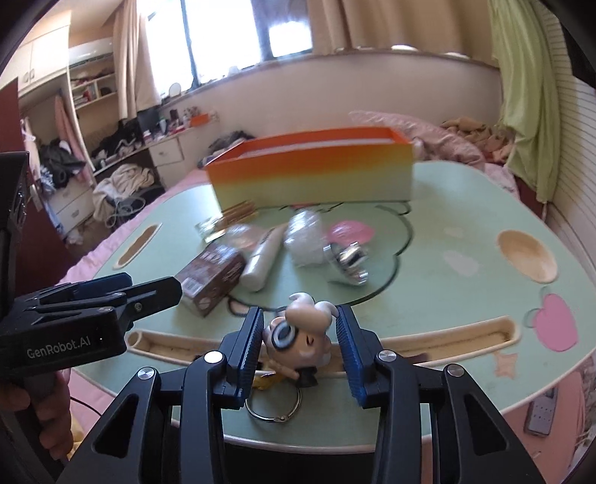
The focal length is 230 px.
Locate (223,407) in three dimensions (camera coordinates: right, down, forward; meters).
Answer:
(-0.025, 0.054, 0.060)

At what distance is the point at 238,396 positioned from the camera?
0.199 ft

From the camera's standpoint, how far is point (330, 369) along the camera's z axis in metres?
0.11

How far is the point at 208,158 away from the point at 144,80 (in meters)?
1.16

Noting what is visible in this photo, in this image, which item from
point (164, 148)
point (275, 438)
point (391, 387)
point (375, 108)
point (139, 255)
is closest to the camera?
point (391, 387)

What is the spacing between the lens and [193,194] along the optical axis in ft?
1.30

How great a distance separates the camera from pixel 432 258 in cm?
16.4

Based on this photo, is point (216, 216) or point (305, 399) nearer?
point (305, 399)

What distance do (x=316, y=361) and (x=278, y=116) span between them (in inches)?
60.52

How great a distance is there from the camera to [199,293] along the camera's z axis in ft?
0.49

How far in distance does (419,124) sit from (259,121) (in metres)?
1.25

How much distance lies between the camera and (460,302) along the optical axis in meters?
0.12

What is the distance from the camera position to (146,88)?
137.9 cm

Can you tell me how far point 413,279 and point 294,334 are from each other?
0.335ft

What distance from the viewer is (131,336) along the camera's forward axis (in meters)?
0.14

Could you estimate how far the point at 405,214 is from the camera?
0.733ft

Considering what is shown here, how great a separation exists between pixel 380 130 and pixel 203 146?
4.828ft

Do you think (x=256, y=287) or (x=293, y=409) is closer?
(x=293, y=409)

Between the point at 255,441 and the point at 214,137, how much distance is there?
1757 mm

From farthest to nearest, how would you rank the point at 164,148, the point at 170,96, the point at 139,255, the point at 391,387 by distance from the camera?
the point at 170,96, the point at 164,148, the point at 139,255, the point at 391,387

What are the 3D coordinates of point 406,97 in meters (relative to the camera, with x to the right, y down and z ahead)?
(0.580, -0.789, 0.986)

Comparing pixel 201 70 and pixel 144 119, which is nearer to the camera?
pixel 201 70

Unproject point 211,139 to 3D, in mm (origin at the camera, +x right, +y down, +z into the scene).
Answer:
(-622, -742, 1479)
